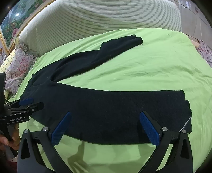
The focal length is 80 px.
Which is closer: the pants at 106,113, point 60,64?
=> The pants at 106,113
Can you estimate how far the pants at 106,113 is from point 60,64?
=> Roughly 31.1 cm
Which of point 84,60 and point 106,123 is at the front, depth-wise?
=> Point 106,123
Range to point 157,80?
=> Roughly 18.3 cm
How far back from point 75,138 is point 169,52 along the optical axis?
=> Roughly 8.4 cm
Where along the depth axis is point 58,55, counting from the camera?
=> Roughly 37.4 cm
